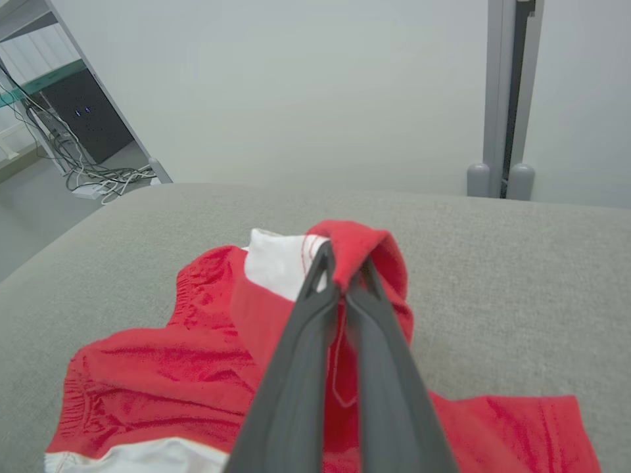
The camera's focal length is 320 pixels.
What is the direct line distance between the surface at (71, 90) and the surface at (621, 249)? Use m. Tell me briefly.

Approximately 2.502 meters.

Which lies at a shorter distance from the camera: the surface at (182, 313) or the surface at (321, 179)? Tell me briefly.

The surface at (182, 313) is closer to the camera.

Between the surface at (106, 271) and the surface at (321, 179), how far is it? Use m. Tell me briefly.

Straight line: 0.491 meters.

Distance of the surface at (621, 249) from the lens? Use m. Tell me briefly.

It's roughly 0.224 meters from the lens.

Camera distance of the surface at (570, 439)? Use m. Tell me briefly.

Somewhere near 0.133 meters.

